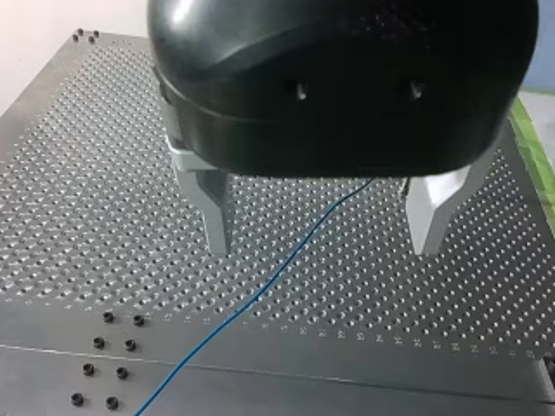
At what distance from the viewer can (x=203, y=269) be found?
592 millimetres

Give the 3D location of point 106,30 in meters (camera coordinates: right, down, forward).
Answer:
(-0.373, -0.388, 1.173)

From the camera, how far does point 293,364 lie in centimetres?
50.8

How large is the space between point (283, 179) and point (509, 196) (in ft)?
1.065

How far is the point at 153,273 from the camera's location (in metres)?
0.580

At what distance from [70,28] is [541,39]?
107.1 cm

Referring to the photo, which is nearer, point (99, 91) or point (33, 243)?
point (33, 243)

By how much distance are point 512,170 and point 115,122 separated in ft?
1.999

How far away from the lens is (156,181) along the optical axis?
705 millimetres

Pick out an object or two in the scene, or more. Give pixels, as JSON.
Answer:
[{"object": "blue cable", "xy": [273, 278]}]

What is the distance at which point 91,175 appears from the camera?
27.54 inches

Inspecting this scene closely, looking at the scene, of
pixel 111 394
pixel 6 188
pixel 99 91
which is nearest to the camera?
pixel 111 394

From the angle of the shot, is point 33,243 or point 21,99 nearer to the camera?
point 33,243

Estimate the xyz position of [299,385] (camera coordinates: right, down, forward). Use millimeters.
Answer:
(20, 167, 490)

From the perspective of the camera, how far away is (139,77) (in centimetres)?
91.9

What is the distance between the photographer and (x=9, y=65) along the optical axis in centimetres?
126.2

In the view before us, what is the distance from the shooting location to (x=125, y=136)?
30.65 inches

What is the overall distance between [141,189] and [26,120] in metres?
0.235
